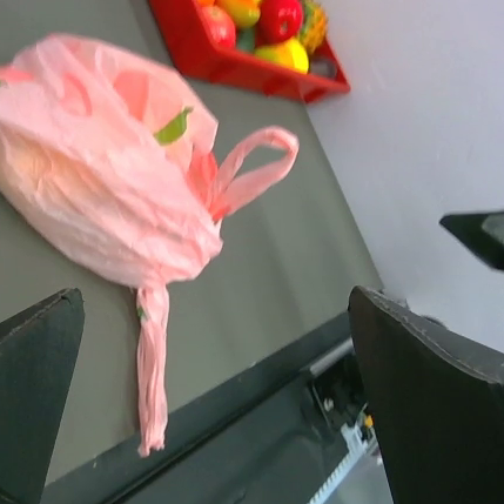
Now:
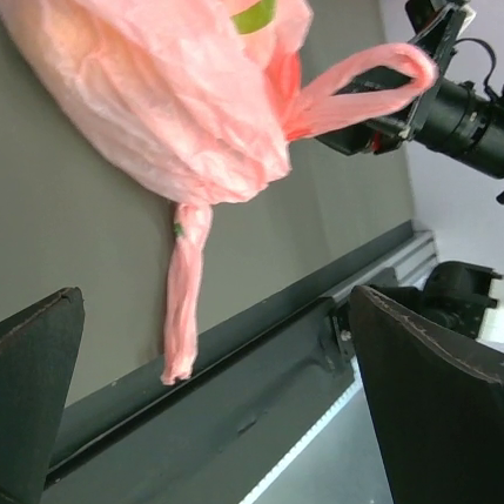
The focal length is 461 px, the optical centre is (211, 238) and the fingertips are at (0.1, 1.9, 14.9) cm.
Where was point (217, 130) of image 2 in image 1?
[153, 219]
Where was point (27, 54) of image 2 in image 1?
out of view
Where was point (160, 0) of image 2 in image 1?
[91, 128]
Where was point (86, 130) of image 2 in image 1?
[49, 236]
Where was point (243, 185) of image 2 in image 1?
[186, 262]
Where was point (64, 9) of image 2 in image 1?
[20, 145]
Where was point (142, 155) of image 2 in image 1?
[97, 249]
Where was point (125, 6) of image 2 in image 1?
[63, 135]
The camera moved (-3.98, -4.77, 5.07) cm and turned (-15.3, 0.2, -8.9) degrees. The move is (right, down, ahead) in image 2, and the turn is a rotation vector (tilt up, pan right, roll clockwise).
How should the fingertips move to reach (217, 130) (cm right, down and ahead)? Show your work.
Match in image 1: (153, 219)
Lens distortion: small
Without the rotation = (153, 219) rotated by (15.3, -0.2, 8.9) degrees = (162, 82)
Shift in x = 162 − 217 = -55 px
Pixels from centre = 162 − 211 = -49 px
Depth = (focal length × move right − pixels from centre × move ahead) / shift = (461 × (-3.98) − (-49) × 5.07) / (-55) = (-1834.78 − (-248.43)) / (-55) = -1586.35 / (-55) = 28.8 cm
Right of the camera = (x − centre x) × depth / focal length = (217 − 211) × 28.8 / 461 = 0.4 cm
Down from the camera = (y − centre y) × depth / focal length = (130 − 238) × 28.8 / 461 = -6.7 cm
Offset = (right, down, depth) − fingertips = (0.4, -6.7, 28.8) − (0.1, 1.9, 14.9) = (0.3, -8.6, 13.9) cm
Between the fingers? no
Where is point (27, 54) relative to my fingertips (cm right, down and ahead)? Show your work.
Match in image 1: out of view, so can't triangulate
Estimated depth ≈ 27.5 cm
Right of the camera ≈ -11.1 cm
Down from the camera ≈ -11.1 cm
Offset = (right, down, depth) − fingertips = (-11.1, -11.1, 27.5) − (0.1, 1.9, 14.9) = (-11.2, -13.0, 12.6) cm
Between the fingers? no
